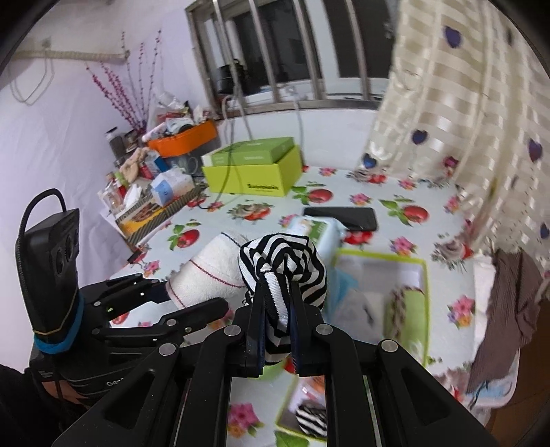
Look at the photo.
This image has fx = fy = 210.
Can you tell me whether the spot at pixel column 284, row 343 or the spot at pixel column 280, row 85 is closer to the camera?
The spot at pixel column 284, row 343
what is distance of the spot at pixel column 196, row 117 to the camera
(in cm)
68.4 cm
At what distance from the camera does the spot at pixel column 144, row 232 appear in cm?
55.9 cm
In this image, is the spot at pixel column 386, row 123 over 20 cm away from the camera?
Yep
